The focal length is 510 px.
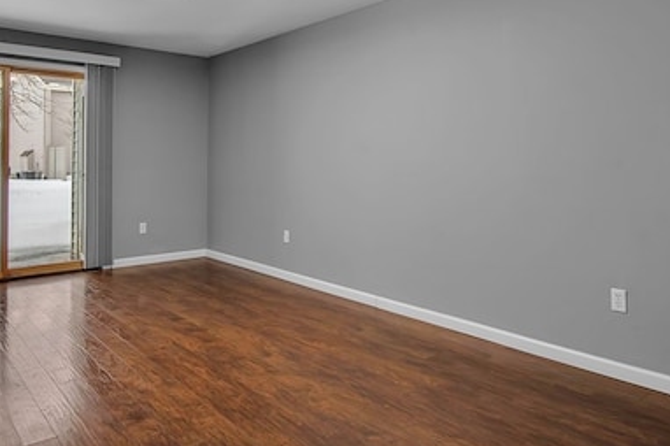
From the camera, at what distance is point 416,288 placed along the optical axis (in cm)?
409

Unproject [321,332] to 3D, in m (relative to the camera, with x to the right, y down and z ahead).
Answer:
(-0.11, 0.76, 3.73)

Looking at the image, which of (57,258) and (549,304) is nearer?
(549,304)

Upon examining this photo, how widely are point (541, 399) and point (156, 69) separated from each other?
510cm

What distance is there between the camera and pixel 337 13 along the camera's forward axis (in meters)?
4.40

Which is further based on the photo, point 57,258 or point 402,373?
point 57,258

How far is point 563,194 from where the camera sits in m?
3.23

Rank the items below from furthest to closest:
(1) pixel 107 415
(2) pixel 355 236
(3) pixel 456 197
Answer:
(2) pixel 355 236, (3) pixel 456 197, (1) pixel 107 415

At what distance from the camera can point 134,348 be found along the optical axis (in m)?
3.28

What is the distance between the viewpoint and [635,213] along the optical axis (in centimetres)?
296

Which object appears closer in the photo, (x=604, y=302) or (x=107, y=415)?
(x=107, y=415)

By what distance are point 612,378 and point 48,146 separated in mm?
5286

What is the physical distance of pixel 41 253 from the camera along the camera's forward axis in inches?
206

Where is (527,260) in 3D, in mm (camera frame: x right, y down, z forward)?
(1213, 223, 3430)

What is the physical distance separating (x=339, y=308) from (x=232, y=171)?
2404mm

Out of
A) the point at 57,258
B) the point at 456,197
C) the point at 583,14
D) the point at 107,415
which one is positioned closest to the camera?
the point at 107,415

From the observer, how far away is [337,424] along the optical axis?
8.10 ft

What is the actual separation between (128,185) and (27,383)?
334 centimetres

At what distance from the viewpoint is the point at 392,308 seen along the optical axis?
428cm

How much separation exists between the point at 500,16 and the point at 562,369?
2.24 meters

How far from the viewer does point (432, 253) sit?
3.95 m

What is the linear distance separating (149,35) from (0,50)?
4.65 ft

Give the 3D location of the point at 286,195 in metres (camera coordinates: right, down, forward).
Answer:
(-0.51, -0.29, 5.23)
